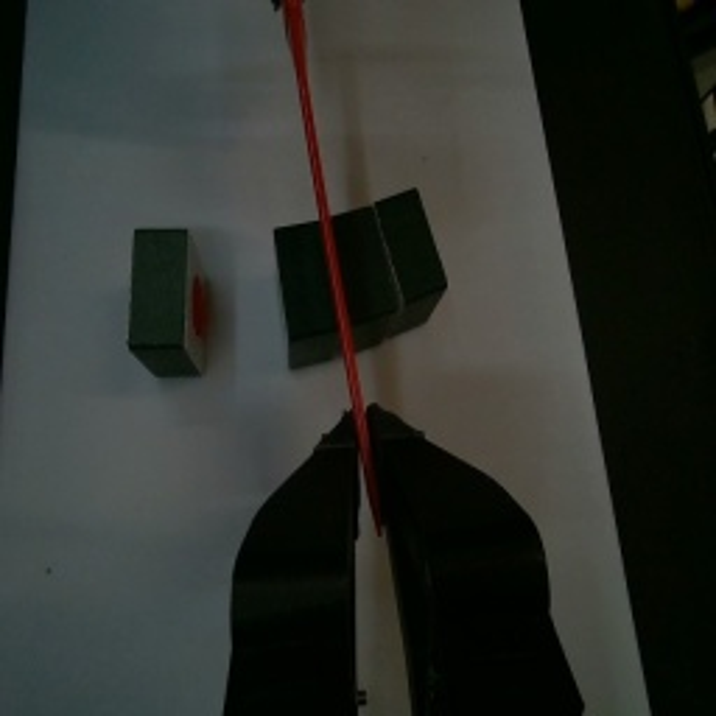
From the viewpoint of this photo, point [180, 236] is 15 centimetres away.
The range from the camera to point [342, 423] is 12 centimetres.
The distance from point [261, 364] to point [65, 362] is 8 centimetres.
Point [261, 364] is at a depth of 18 centimetres.
